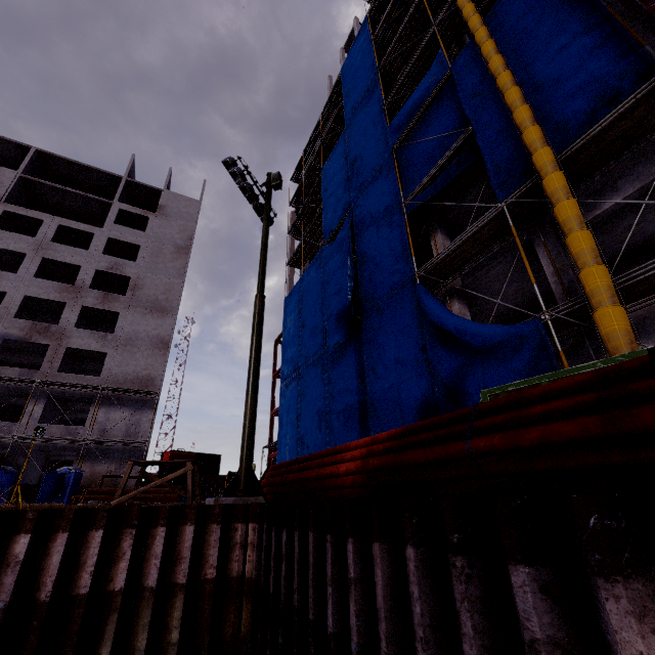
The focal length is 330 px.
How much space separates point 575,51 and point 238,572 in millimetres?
15045

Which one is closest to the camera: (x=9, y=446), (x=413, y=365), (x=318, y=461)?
(x=318, y=461)

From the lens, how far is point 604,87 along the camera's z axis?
800 cm

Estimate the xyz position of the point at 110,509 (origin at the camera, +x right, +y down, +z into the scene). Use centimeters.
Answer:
(-391, 327, 589)

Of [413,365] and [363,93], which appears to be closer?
[413,365]

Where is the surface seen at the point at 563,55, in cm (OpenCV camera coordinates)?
(660, -760, 916)

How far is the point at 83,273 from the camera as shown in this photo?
1183 inches

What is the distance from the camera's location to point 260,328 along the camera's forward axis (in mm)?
9672

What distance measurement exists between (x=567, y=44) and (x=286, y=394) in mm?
22059

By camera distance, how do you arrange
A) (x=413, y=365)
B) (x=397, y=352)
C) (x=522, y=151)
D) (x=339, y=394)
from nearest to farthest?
(x=522, y=151) → (x=413, y=365) → (x=397, y=352) → (x=339, y=394)

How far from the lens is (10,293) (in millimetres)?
26844

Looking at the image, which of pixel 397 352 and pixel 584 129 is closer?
pixel 584 129

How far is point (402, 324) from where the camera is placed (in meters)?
13.3

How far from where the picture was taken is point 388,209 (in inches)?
633

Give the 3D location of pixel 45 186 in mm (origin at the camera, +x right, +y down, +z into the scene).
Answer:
(-27980, -13965, 32500)

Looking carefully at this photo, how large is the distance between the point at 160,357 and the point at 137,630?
27504 millimetres

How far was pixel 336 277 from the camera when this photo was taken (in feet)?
63.7

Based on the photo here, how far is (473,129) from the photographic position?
1184 cm

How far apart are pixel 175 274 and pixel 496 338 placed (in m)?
33.0

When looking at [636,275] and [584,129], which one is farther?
[584,129]

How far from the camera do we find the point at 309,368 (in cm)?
2112

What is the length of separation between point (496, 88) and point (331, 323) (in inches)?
481

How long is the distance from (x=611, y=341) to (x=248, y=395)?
25.6 ft
